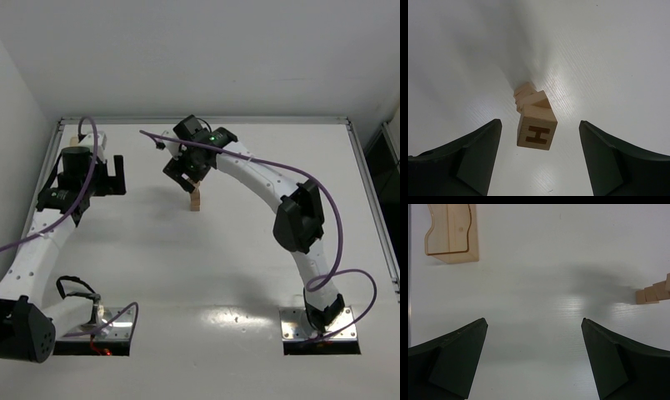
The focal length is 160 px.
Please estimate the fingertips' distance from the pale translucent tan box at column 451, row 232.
~0.332 metres
